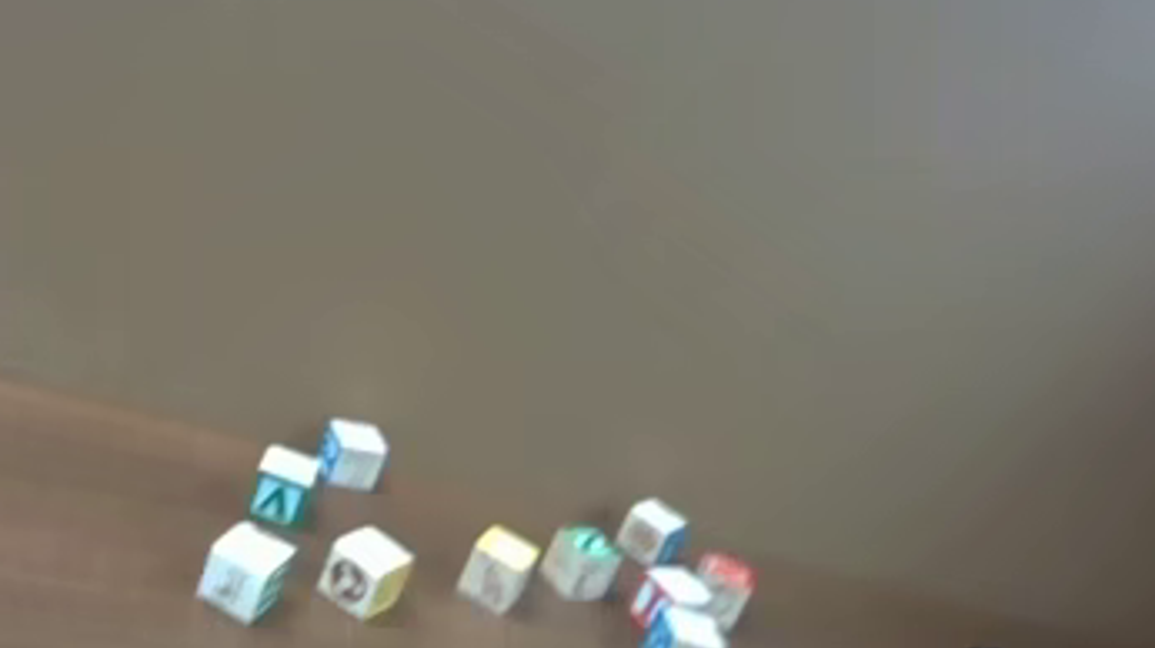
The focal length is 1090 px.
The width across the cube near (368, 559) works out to 42 mm.
